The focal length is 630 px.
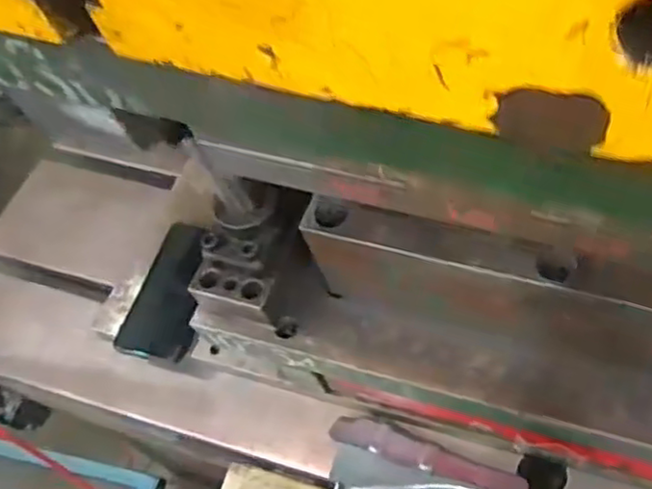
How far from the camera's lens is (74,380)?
2.647 feet

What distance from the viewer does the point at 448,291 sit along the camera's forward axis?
0.55 m

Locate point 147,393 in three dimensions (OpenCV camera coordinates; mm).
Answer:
(-195, 177, 772)

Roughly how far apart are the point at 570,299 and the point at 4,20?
398 millimetres

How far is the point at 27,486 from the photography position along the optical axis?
1.61 m

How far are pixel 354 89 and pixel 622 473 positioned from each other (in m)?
0.47

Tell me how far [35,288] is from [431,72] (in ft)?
2.36

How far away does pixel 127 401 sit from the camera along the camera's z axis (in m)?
0.78

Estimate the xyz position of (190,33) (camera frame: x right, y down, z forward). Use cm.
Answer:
(-4.4, -7.2, 25.2)

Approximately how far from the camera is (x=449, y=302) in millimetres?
548

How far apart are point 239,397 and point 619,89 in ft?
2.02

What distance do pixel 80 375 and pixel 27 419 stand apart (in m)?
0.19

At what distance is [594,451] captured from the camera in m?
0.51

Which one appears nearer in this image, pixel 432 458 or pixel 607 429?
pixel 607 429

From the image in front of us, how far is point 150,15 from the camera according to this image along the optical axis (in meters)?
0.25

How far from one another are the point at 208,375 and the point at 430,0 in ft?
2.01

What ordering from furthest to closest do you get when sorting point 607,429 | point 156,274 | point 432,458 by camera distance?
point 156,274 → point 432,458 → point 607,429

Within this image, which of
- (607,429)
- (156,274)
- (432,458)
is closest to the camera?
(607,429)

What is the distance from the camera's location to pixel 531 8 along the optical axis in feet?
0.58

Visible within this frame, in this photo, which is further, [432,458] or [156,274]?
[156,274]

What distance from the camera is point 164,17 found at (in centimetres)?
25.0

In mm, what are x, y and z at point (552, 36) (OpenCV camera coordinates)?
(65, -58, 178)

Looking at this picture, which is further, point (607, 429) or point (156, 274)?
point (156, 274)
